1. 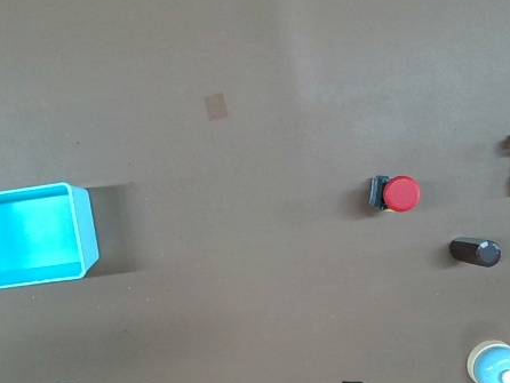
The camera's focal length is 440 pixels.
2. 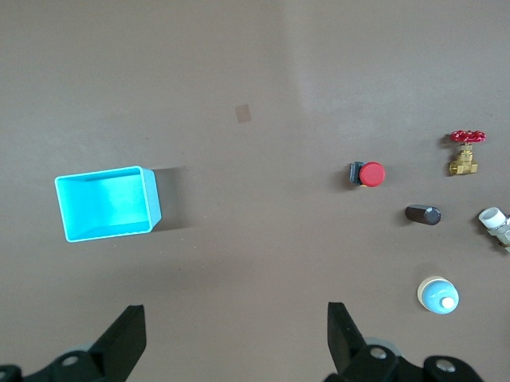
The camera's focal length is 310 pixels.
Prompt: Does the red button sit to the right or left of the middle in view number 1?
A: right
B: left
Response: A

